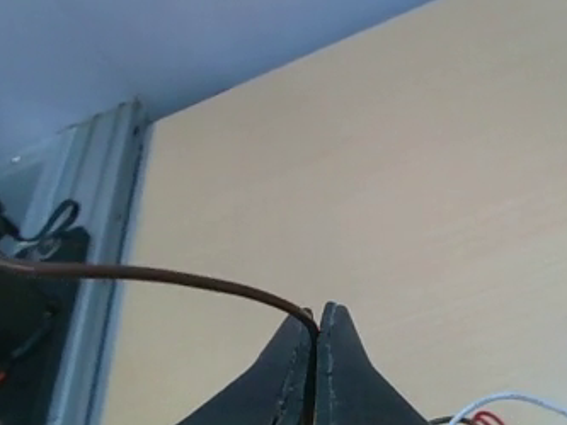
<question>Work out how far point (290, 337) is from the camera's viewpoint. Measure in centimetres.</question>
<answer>12.0 centimetres</answer>
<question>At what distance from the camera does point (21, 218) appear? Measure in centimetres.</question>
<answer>61.8 centimetres</answer>
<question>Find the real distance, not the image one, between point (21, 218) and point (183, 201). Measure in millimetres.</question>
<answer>186 millimetres</answer>
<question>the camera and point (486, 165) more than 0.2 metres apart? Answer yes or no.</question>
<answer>yes</answer>
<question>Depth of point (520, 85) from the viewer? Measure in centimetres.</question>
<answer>43.6 centimetres</answer>
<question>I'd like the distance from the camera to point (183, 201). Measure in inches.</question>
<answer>20.4 inches</answer>
